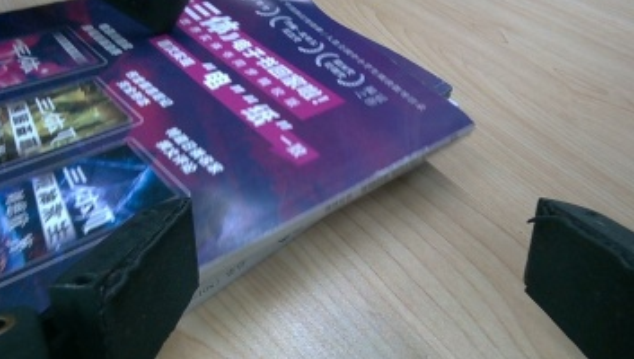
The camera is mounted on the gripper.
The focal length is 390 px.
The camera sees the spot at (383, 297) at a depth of 5.7 inches.
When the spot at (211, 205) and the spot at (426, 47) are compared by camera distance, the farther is the spot at (426, 47).
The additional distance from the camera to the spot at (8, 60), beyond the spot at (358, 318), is 1.8 inches.
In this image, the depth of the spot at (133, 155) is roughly 5.8 inches.
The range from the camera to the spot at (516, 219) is 6.8 inches.
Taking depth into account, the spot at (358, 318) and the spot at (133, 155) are 4.0 inches apart.
